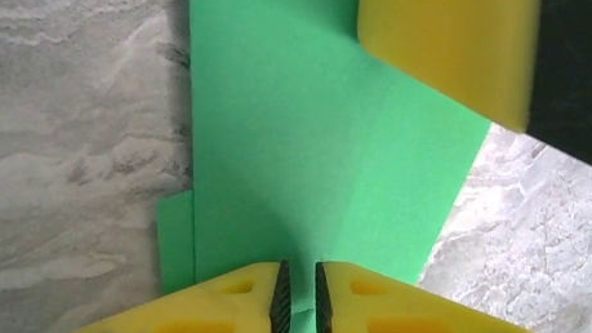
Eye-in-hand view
Operator: What's the left-right and up-down distance between where the gripper is pointing and the green paper located at (329, 156) in cm? Use signs: + is left and up.
Robot: -0.5, 2.0
Operator: Distance the end effector must still advance to draw level with the green paper located at (329, 156) in cm?
Robot: 1.4
